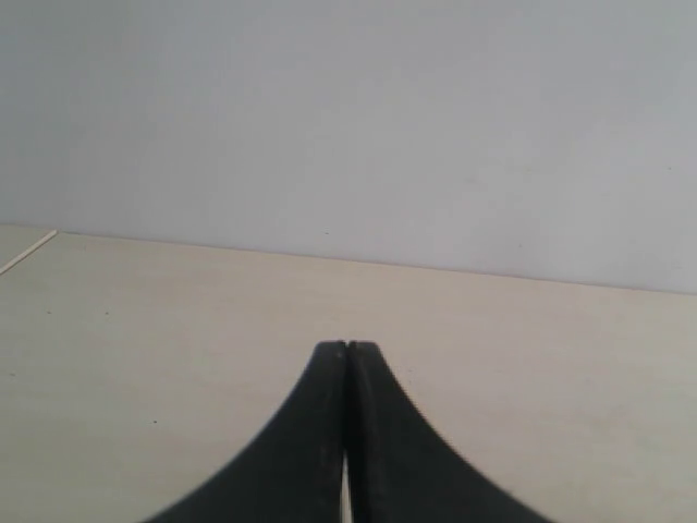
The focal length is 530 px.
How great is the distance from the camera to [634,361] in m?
0.540

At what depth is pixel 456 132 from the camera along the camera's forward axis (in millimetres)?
608

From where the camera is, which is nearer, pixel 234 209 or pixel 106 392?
pixel 106 392

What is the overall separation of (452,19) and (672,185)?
31.9 cm

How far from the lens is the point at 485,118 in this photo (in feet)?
1.962

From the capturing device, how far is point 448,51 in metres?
0.567

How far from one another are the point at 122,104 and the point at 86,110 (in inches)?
1.78

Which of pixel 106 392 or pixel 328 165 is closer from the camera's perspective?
pixel 106 392

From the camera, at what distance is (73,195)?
26.84 inches

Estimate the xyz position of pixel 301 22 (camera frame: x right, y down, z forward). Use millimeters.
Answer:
(-47, -224, 563)

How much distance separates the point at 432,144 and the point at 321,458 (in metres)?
0.569

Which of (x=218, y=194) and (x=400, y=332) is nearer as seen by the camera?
(x=400, y=332)

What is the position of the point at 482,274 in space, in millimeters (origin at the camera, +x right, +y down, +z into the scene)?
(177, 47, 695)

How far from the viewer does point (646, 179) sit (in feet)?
2.030

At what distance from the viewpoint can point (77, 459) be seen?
37.1 centimetres

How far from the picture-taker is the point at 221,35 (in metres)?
0.575

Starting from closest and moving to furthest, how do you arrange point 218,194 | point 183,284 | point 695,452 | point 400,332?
point 695,452 < point 400,332 < point 183,284 < point 218,194

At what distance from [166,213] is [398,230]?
295 mm

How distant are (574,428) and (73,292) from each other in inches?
19.60

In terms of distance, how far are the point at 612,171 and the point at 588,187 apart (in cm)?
3.0

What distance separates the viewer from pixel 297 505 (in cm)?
6.1

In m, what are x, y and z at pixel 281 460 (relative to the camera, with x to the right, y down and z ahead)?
(-0.009, 0.030, 0.071)

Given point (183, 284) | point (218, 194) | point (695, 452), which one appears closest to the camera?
point (695, 452)
